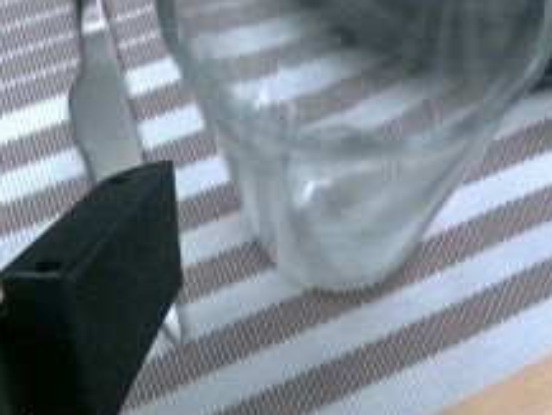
the spot at pixel (189, 197) depth value: 19.1 centimetres
depth of the spot at pixel (202, 319): 17.8 centimetres
the spot at pixel (128, 403) range from camera: 17.2 centimetres
